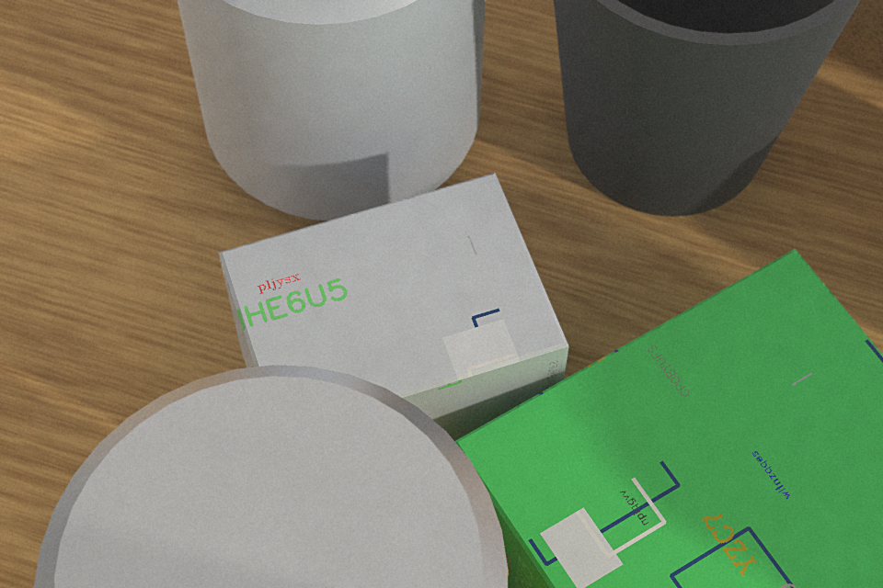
The z-distance from the camera to the box seen at [407, 303] is 13.5 in.
The depth of the spot at [378, 62] is 13.7 in.
Given the spot at [301, 281] and the spot at [258, 460], the farther one from the lens is the spot at [301, 281].
The distance between the camera and the spot at [205, 484] comes out to 10.1 in.
Looking through the camera, the spot at [135, 324] is about 15.5 in away.
